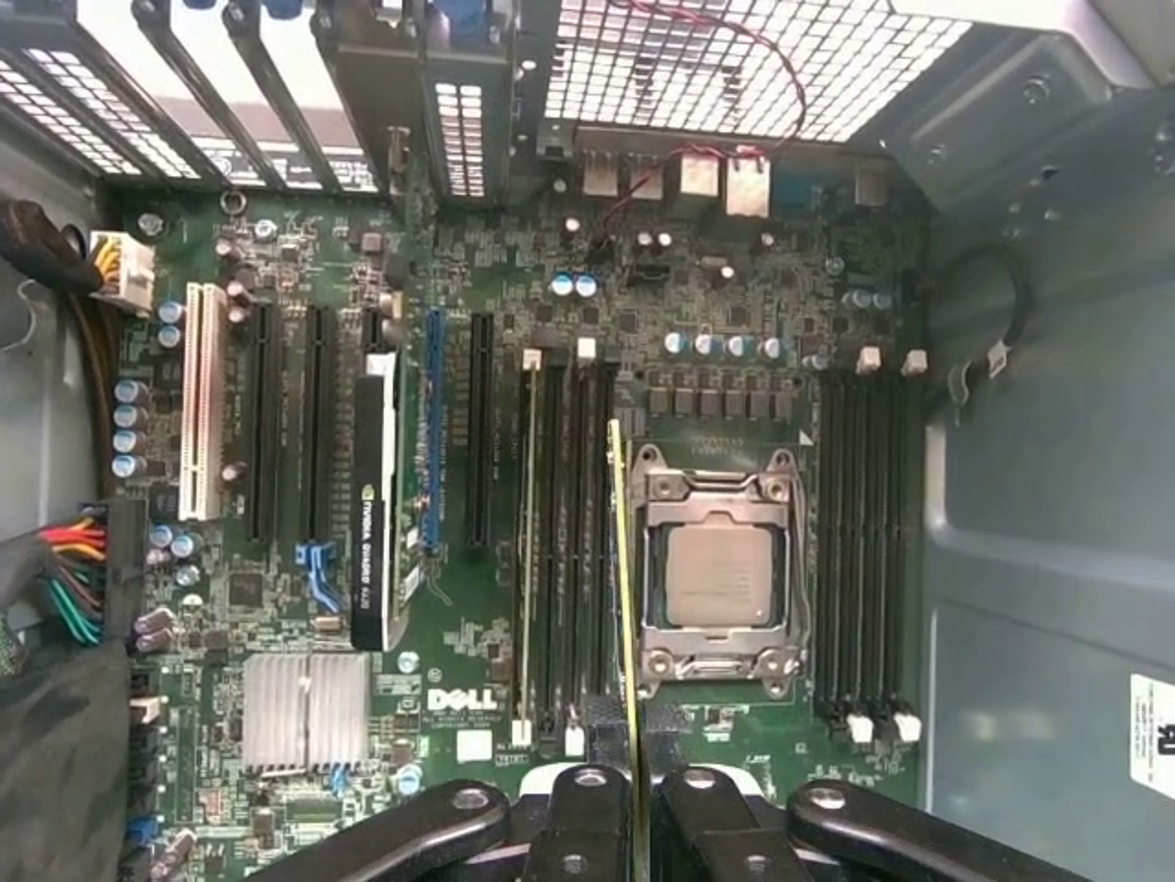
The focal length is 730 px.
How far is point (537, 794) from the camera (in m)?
0.11
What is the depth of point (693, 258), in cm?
29.8
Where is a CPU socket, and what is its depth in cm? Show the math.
Position in the image: (720, 533)
Edges: (715, 473), (727, 678)
Size in the image = √((727 − 715)² + (678 − 473)²) = 205 px
Real size ≈ 8.3 cm
Distance from the camera = focal length × real size / size in the image = 730 × 8.3 / 205 = 29.6 cm
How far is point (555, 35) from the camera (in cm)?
20.3
